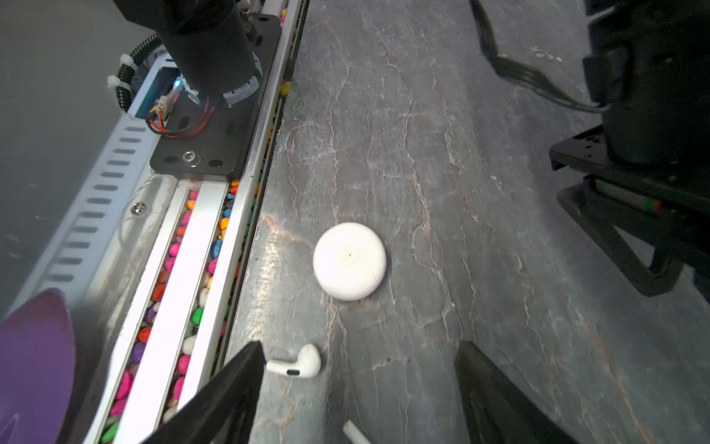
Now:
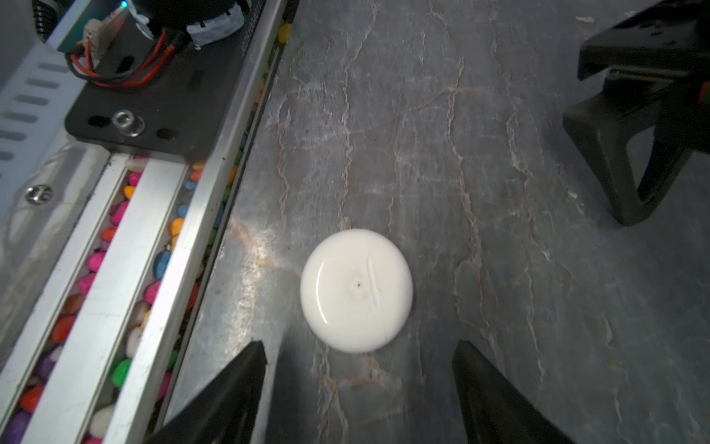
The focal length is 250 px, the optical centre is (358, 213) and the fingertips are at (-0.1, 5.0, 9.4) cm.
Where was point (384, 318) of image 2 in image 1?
[368, 272]
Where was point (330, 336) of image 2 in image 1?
[332, 289]
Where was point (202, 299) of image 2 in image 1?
[246, 266]
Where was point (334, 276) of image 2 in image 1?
[333, 250]
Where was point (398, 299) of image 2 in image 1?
[376, 261]
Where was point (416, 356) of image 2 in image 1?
[389, 287]
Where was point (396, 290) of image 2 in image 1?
[375, 256]
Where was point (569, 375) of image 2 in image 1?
[493, 292]
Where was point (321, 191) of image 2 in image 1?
[318, 191]
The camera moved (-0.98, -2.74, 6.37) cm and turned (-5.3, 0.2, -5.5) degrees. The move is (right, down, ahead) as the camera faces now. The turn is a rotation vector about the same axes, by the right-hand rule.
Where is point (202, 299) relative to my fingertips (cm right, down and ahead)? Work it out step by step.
Match in image 1: (246, 266)
Lens distortion: small
Corrected for the turn = (246, 266) rotated by (5.3, -0.2, 5.5) degrees = (243, 232)
Shift in y = 232 - 299 = -67 px
Pixels from centre = 232 - 213 = 19 px
Depth = (focal length * move down - pixels from centre * move ahead) / shift = (250 * (-2.74) - 19 * 6.37) / (-67) = (-685 - 121.03) / (-67) = -806.03 / (-67) = 12.0 cm
Right of the camera: about -7.5 cm
Down from the camera: about 3.9 cm
From the fingertips = (right, down, depth) - fingertips = (-7.5, 3.9, 12.0) - (-0.1, 5.0, 9.4) = (-7.4, -1.1, 2.6) cm
If I closed now, would that point be between the fingertips? no
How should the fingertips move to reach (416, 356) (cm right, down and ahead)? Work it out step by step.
Match in image 1: (389, 287)
Lens distortion: small
Corrected for the turn = (389, 287) rotated by (5.3, -0.2, 5.5) degrees = (381, 265)
Shift in y = 265 - 356 = -91 px
Pixels from centre = 265 - 213 = 52 px
Depth = (focal length * move down - pixels from centre * move ahead) / shift = (250 * (-2.74) - 52 * 6.37) / (-91) = (-685 - 331.24) / (-91) = -1016.24 / (-91) = 11.2 cm
Right of the camera: about 2.6 cm
Down from the camera: about 6.0 cm
From the fingertips = (right, down, depth) - fingertips = (2.6, 6.0, 11.2) - (-0.1, 5.0, 9.4) = (2.7, 1.0, 1.8) cm
If I closed now, would that point be between the fingertips? maybe
